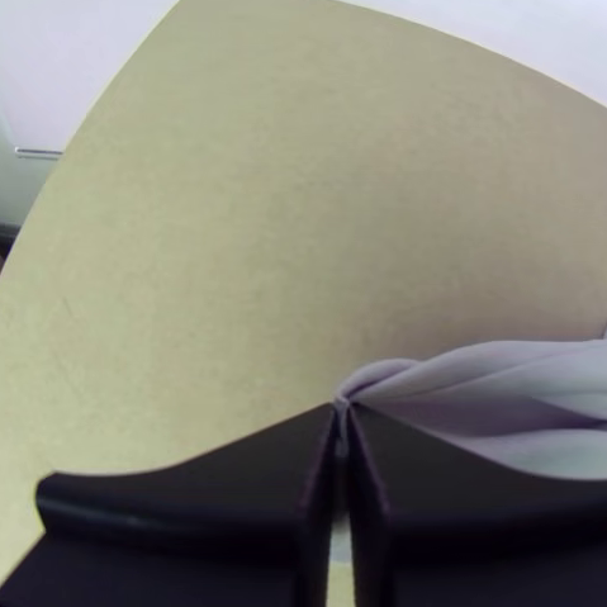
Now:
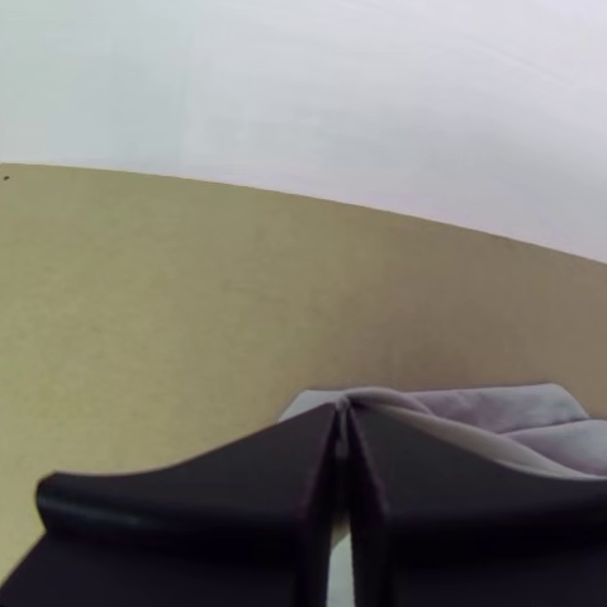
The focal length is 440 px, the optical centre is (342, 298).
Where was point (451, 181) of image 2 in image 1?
[591, 61]
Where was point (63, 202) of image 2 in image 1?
[274, 9]
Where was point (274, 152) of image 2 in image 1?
[457, 5]
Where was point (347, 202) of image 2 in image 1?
[508, 59]
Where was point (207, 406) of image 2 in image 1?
[423, 157]
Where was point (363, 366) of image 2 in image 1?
[534, 164]
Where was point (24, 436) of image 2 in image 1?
[258, 154]
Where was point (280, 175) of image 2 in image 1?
[458, 25]
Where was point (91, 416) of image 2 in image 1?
[325, 147]
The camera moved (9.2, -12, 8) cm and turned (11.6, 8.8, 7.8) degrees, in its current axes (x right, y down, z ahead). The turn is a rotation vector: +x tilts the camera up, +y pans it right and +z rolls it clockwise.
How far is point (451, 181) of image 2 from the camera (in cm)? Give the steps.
In image 1: (591, 61)
Lens distortion: too large to triangulate
Depth by eye: about 47.1 cm
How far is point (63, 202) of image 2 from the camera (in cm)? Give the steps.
In image 1: (274, 9)
Lens distortion: too large to triangulate
Depth by eye: about 34.9 cm
